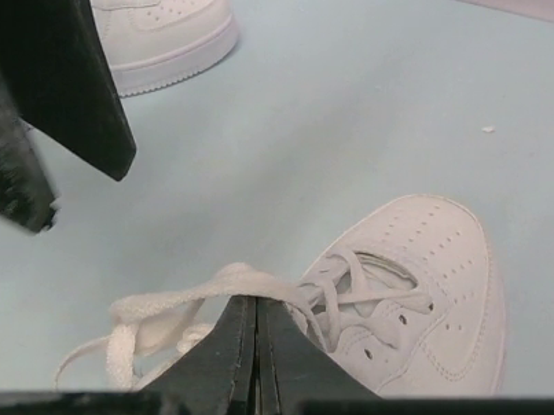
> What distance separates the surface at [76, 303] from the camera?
about 29.5 centimeters
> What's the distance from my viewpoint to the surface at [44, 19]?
about 15.9 centimeters
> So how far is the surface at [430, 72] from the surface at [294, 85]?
about 10.8 centimeters
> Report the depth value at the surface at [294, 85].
about 43.2 centimeters
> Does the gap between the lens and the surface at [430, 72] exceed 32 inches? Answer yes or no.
no
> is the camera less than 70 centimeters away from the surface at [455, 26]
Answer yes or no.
yes
